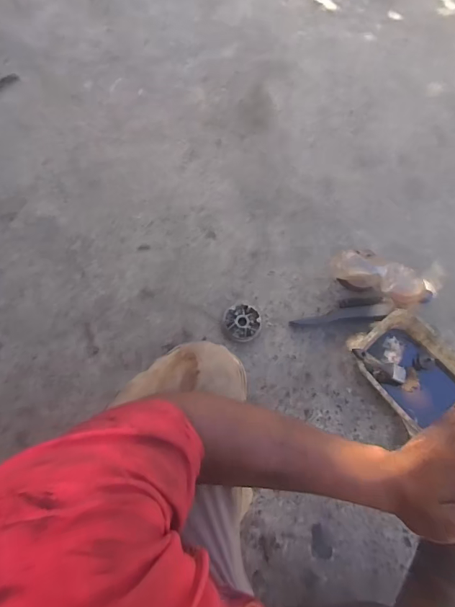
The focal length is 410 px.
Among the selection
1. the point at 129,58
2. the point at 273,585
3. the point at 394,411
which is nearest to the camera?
the point at 273,585

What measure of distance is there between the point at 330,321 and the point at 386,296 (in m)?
0.141

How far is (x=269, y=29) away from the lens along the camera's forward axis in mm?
1284

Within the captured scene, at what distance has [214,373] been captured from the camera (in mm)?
465

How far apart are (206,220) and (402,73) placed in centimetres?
77.7

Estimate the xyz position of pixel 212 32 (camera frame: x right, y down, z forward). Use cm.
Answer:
(-4.9, -85.4, 130.7)

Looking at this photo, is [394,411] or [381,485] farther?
[394,411]

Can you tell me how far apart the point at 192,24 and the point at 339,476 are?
1414 mm

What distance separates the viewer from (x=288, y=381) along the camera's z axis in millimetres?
892

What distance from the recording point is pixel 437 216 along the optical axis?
1.043 m

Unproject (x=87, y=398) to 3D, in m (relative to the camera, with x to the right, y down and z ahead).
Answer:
(-0.286, 0.193, 0.848)

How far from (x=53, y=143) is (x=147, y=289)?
0.483 metres

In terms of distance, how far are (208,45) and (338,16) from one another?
1.392 ft

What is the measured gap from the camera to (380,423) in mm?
863

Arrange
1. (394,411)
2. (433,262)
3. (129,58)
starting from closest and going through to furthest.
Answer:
(394,411)
(433,262)
(129,58)

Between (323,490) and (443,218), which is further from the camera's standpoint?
(443,218)

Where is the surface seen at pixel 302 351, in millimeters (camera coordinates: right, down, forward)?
(165, 105, 911)

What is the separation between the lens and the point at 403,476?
34.8 cm

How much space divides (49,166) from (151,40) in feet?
1.671

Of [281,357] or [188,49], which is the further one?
[188,49]

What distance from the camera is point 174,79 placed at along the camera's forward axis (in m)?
1.218

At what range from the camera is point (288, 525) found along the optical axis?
78.7 centimetres

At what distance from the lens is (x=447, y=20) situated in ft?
4.259
